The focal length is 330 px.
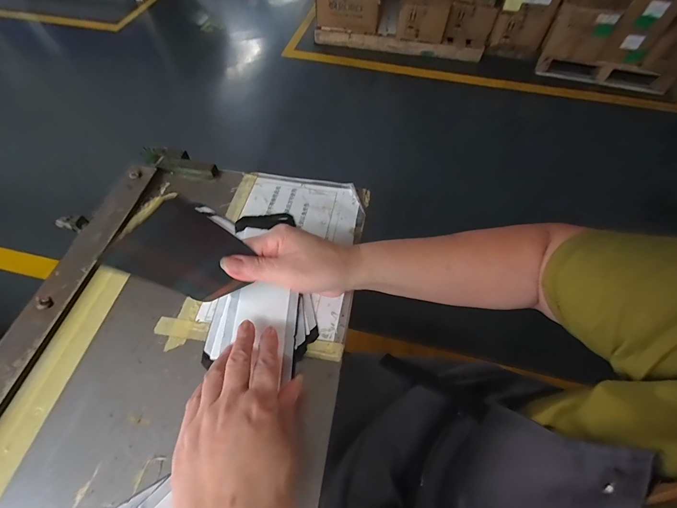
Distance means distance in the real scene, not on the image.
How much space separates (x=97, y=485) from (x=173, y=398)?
0.076 meters

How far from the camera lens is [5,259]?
54.90 inches

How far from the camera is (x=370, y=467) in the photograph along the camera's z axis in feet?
1.333

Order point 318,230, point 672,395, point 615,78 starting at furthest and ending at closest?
point 615,78 → point 318,230 → point 672,395

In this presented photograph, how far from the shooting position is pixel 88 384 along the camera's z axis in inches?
11.63

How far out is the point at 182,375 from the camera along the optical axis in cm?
30.4

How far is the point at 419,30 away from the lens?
6.945ft

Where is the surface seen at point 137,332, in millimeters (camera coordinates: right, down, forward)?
(-200, 78, 326)

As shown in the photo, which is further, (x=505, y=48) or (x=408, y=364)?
(x=505, y=48)

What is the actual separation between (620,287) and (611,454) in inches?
4.04

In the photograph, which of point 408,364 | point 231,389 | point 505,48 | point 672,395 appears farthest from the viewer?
point 505,48

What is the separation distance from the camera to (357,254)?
0.300 metres

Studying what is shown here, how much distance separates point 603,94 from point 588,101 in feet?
0.253

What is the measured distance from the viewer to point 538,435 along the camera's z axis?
9.14 inches

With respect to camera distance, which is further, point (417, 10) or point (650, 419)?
point (417, 10)

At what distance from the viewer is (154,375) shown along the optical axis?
303 mm

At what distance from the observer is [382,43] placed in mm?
2269

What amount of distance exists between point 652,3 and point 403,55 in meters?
1.270

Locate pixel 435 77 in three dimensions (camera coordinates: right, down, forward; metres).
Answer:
(0.611, -1.117, 2.071)

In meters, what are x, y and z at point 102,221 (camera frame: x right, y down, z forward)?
(-0.276, -0.038, 0.383)

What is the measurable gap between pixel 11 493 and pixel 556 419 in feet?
1.392

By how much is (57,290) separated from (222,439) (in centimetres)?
26.2

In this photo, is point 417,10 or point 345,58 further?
point 345,58
